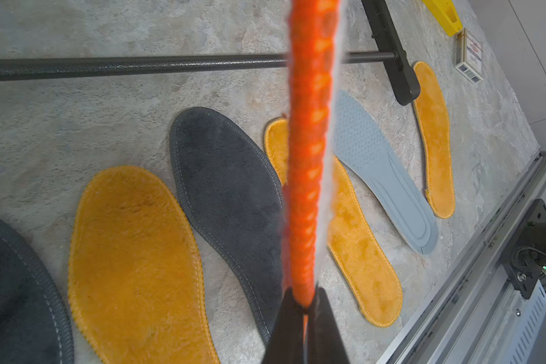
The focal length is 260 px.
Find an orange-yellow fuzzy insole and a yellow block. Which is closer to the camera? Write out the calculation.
Orange-yellow fuzzy insole: at (430, 108), depth ~ 41.9 cm
Yellow block: at (440, 5), depth ~ 50.2 cm
Comparison: 41.9 < 50.2
Closer to the camera: orange-yellow fuzzy insole
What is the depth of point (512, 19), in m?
0.613
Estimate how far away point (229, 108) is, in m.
0.257
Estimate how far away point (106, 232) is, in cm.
18.4
